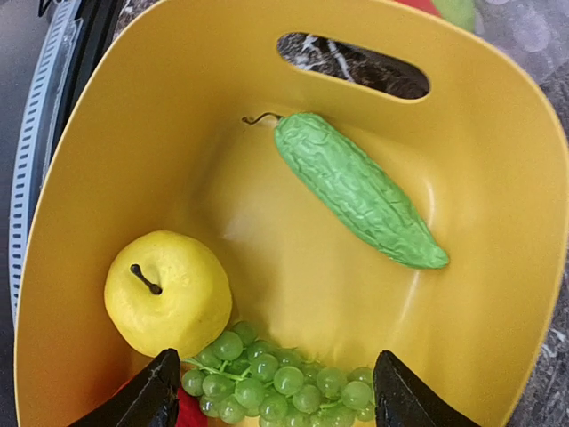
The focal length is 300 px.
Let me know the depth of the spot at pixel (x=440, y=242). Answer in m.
Approximately 0.178 meters
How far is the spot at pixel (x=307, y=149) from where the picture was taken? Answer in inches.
Approximately 6.8 inches
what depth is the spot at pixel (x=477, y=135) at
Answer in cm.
Approximately 12.9 centimeters
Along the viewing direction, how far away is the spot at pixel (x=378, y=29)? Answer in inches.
Approximately 4.3 inches
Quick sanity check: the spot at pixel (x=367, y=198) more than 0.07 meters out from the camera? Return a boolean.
True
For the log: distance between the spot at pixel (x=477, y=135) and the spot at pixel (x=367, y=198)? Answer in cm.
Approximately 7.0 centimeters
